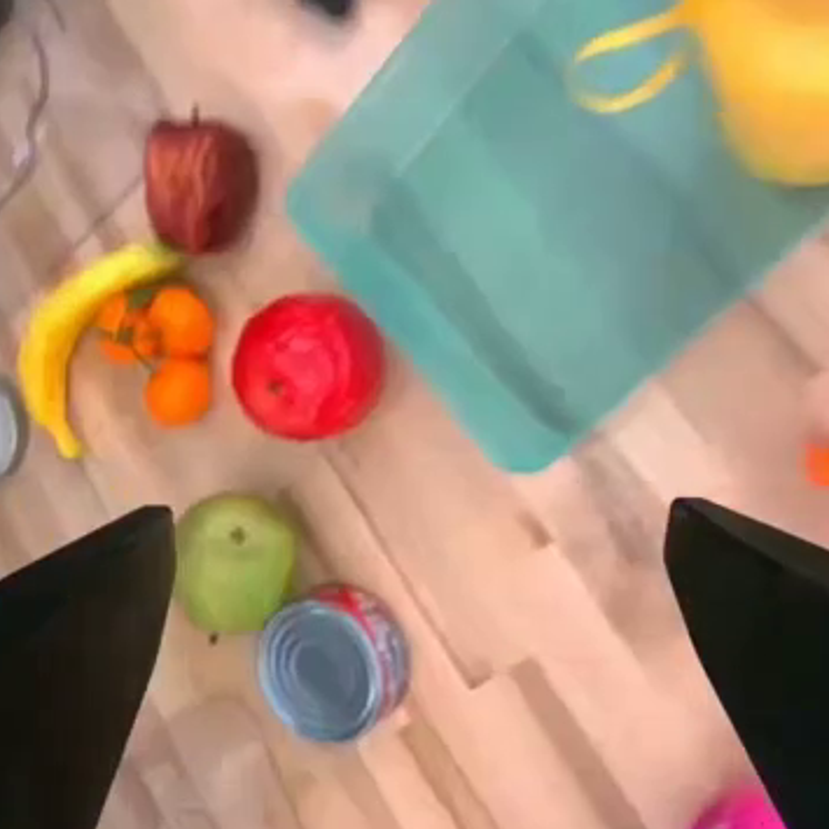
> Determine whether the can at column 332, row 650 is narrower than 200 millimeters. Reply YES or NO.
YES
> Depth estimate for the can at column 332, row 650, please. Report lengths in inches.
16.6 inches, roughly.
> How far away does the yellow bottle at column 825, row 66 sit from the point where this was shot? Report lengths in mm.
The depth is 201 millimeters.
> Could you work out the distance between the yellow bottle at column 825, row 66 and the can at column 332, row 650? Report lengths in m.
About 0.343 meters, straight-line.
